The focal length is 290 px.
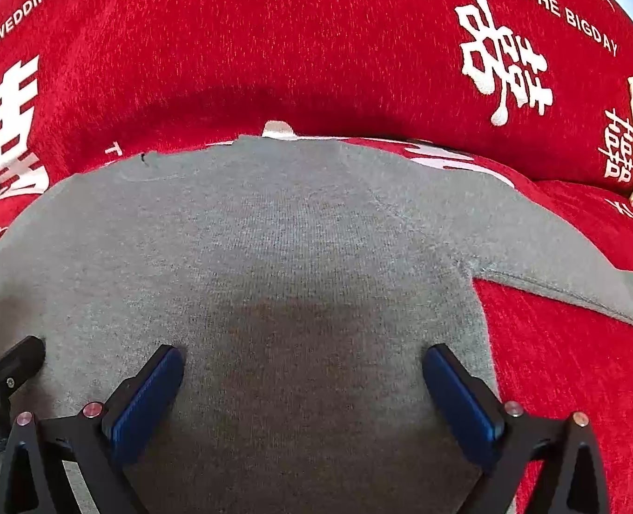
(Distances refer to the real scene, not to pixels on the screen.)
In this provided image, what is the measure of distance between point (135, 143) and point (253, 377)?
0.383 metres

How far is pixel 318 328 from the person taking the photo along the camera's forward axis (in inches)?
4.66

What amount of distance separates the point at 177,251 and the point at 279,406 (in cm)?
10.6

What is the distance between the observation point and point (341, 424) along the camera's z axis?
0.292 ft

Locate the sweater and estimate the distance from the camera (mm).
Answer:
(286, 238), 161 mm

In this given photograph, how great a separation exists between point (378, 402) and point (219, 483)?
0.213 feet

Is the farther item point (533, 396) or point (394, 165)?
point (394, 165)

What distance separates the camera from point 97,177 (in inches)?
9.80

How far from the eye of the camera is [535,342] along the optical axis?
0.115m

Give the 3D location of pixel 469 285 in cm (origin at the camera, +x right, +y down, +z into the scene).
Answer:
(7.5, 1.3, 12.6)

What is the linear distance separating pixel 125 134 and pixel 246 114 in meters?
0.181

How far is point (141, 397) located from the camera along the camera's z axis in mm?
68

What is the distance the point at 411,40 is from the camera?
24.4cm

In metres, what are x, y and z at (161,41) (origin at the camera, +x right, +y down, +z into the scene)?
(-0.177, -0.258, 0.229)

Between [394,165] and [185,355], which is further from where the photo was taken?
[394,165]

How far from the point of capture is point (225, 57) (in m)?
0.247

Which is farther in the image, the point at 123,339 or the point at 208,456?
the point at 123,339

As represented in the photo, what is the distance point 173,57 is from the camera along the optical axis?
0.789ft
